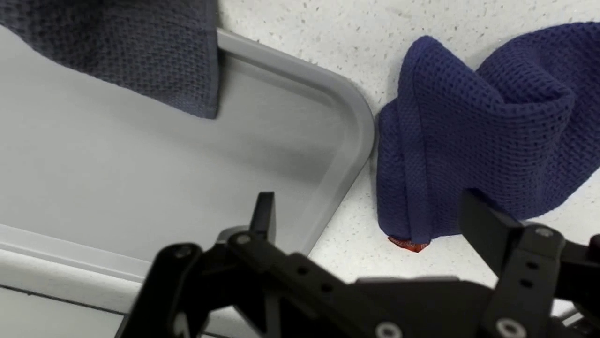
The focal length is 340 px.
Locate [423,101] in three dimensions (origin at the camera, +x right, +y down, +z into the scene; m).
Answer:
(0.078, -0.041, 0.221)

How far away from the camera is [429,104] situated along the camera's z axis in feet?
0.723

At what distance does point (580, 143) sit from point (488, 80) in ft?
0.263

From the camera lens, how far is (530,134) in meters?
0.182

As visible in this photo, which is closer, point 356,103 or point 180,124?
point 356,103

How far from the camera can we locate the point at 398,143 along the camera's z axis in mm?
254

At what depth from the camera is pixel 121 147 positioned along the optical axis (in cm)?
29.2

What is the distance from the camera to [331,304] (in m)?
0.077

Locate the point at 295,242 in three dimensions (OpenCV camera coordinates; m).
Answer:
(-0.008, 0.079, 0.347)

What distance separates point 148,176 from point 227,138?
8.8 cm

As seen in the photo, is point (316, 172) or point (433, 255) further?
point (433, 255)

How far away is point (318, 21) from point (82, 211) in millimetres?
293

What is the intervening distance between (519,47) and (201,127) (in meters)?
0.231

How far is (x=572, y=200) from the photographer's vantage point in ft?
1.024

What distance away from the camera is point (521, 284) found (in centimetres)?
8.5

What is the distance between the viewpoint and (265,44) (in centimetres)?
23.8

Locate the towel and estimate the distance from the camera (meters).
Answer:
[474, 141], 0.208 meters

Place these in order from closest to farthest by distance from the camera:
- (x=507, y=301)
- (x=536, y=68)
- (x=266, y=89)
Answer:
(x=507, y=301), (x=536, y=68), (x=266, y=89)

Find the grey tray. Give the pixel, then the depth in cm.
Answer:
(187, 159), 29.7 cm
